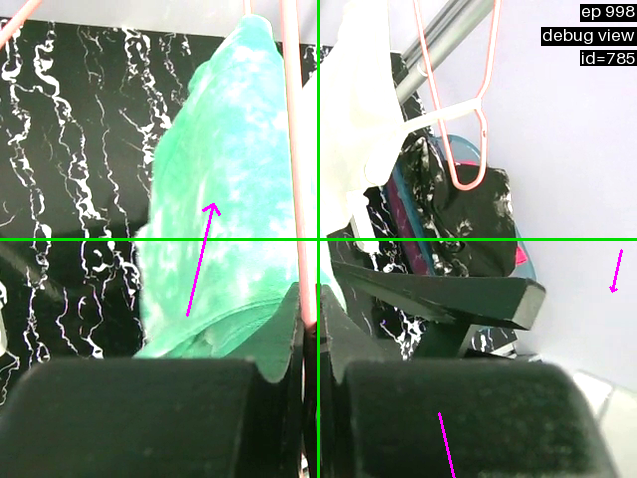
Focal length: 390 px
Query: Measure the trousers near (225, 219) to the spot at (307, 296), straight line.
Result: It's about 93 millimeters.
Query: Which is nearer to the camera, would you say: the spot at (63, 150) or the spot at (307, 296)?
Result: The spot at (307, 296) is closer to the camera.
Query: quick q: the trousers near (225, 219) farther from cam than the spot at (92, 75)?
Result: no
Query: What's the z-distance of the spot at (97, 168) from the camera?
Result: Its depth is about 545 millimeters.
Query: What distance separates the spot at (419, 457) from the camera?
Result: The depth is 34 millimeters.
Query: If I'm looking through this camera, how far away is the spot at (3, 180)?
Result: Its depth is about 491 millimeters.
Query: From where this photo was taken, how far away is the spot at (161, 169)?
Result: Close to 237 millimeters.
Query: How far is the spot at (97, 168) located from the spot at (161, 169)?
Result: It comes to 383 millimeters.
